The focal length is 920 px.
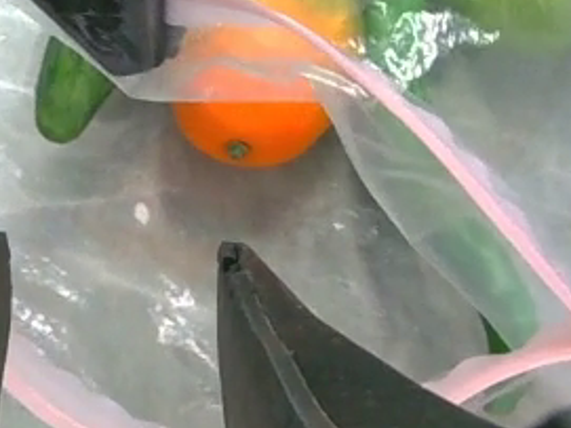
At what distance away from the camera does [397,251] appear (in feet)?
1.08

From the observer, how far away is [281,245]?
0.32 m

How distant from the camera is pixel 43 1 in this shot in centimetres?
15.9

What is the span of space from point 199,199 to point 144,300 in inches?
1.61

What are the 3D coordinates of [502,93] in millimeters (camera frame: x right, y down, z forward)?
(58, -33, 259)

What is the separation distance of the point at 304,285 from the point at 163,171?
0.06 m

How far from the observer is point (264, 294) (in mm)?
120

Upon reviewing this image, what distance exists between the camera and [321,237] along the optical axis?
0.33 metres

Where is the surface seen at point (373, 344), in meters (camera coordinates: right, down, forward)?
(0.028, 0.043, 0.318)

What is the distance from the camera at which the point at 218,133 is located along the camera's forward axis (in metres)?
0.30

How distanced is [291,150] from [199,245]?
0.05 metres

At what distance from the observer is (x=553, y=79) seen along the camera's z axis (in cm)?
26.8

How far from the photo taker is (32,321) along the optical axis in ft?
0.98

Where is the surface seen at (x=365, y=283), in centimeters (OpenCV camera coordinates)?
(2.6, 2.3, 32.4)

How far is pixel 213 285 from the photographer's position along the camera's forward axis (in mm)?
314
